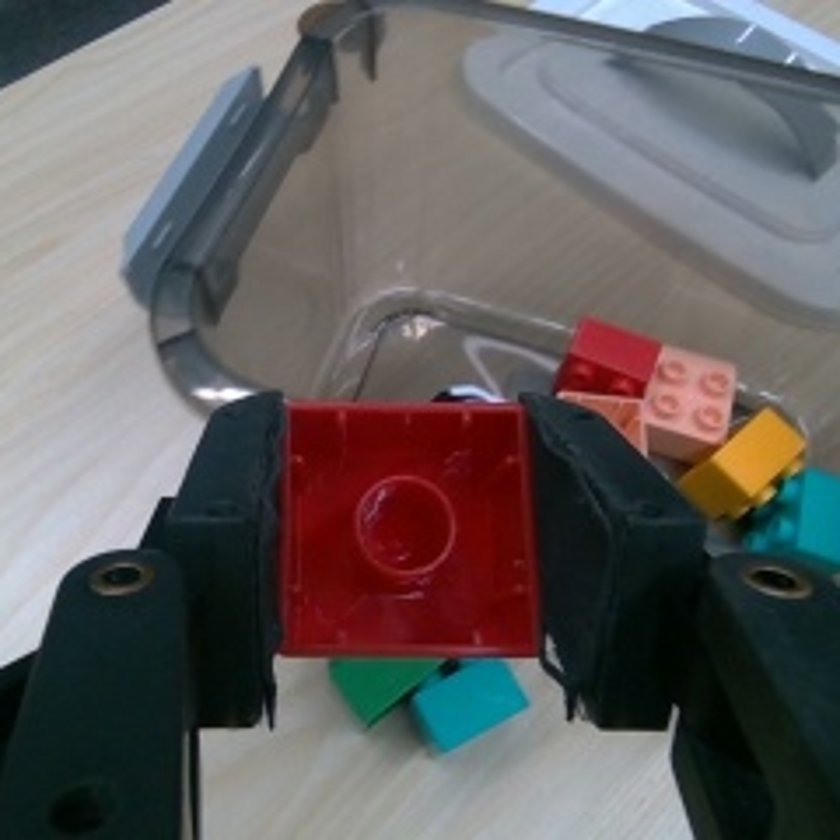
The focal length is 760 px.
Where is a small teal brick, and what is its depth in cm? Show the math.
Location: (474, 698)
Edges: (420, 728), (508, 677)
Size in the image = √((508 − 420)² + (728 − 677)²) = 102 px
True size ≈ 3.2 cm
Depth = focal length × true size / size in the image = 760 × 3.2 / 102 = 23.8 cm
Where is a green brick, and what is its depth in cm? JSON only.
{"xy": [376, 680], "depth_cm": 23.8}
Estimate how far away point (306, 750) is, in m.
0.258
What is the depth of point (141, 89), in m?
0.412
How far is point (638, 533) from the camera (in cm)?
7.4
